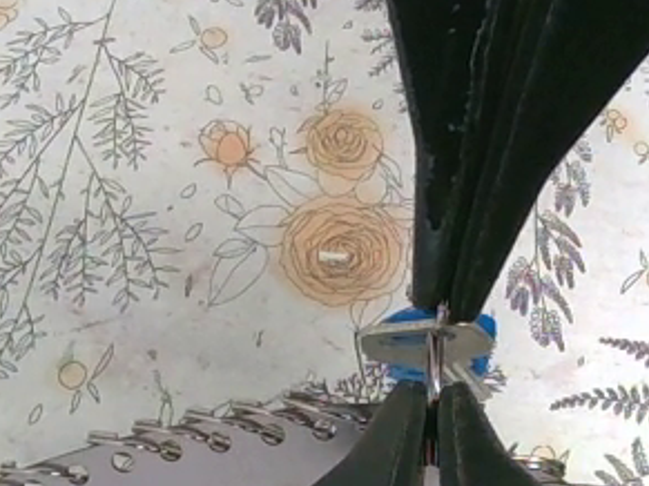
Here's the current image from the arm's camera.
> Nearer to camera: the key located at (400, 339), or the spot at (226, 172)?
the key located at (400, 339)
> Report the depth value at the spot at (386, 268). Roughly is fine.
28 centimeters
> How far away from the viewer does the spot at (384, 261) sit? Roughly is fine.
28 centimeters
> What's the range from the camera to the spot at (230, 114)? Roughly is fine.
31 centimeters
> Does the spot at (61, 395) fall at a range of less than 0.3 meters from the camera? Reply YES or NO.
YES
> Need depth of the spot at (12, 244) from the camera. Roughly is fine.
28 centimeters
